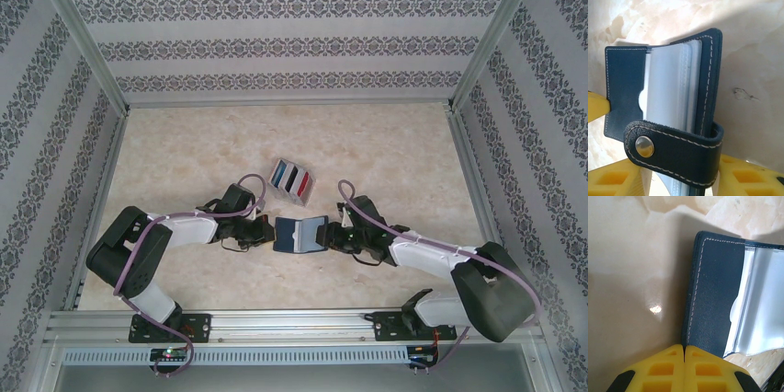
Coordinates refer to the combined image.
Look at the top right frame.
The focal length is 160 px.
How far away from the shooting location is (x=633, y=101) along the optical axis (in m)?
0.162

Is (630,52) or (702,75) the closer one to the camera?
(702,75)

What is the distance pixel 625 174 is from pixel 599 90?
183 millimetres

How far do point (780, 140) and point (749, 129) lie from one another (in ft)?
0.057

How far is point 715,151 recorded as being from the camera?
2.48 inches

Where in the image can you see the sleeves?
(669, 78)

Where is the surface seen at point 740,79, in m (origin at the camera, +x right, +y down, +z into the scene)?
(0.034, -0.012, 0.101)

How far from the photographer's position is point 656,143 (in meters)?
0.065

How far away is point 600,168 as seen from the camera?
0.229 ft

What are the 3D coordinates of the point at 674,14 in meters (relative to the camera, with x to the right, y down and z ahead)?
(-0.009, -0.067, 0.128)

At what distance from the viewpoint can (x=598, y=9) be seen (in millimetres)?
202

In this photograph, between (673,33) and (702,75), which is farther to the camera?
(673,33)

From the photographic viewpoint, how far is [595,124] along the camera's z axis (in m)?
0.235

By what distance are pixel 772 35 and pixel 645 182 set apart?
102mm

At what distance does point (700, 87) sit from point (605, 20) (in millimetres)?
178

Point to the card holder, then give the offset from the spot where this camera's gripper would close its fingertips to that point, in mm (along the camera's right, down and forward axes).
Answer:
(626,86), offset (-59, -49, 72)

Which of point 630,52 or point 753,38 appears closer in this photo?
point 753,38

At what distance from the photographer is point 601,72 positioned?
209 millimetres

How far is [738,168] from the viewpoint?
7.1 cm
